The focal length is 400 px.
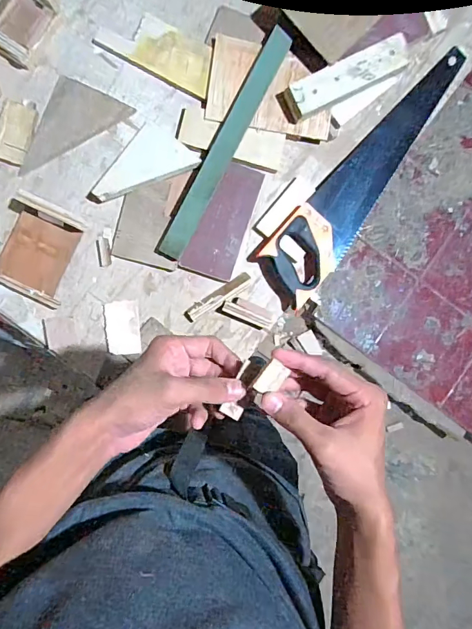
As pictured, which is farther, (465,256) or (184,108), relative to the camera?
(465,256)

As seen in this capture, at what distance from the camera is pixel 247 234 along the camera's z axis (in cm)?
69.4

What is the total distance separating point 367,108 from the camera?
70.3 centimetres

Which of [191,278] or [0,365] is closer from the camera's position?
[191,278]

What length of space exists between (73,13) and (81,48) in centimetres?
5.9

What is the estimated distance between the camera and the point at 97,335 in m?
0.688

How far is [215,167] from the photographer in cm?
65.5

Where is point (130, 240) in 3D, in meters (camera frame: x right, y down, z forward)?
(-0.178, -0.124, 0.680)

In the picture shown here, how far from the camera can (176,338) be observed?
370 millimetres

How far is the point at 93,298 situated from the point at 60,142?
10.39 inches

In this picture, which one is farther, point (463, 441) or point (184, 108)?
point (463, 441)

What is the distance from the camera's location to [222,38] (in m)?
0.665

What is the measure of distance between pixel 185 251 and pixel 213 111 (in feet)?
0.780

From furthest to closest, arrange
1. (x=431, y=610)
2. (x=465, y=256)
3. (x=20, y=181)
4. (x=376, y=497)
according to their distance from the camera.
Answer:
(x=431, y=610) → (x=465, y=256) → (x=20, y=181) → (x=376, y=497)

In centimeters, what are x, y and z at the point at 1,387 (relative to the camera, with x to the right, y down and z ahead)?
(-81.2, 25.4, 139.8)

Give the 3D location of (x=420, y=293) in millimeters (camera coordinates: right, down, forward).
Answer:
(606, -69, 1328)

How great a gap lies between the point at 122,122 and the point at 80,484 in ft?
1.915

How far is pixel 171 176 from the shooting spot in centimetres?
67.6

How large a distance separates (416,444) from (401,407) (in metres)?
0.150

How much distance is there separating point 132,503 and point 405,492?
4.524 feet

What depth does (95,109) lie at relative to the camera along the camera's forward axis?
2.219 ft

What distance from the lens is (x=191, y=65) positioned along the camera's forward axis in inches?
26.58

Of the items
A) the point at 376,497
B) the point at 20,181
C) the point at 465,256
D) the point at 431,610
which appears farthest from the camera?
the point at 431,610
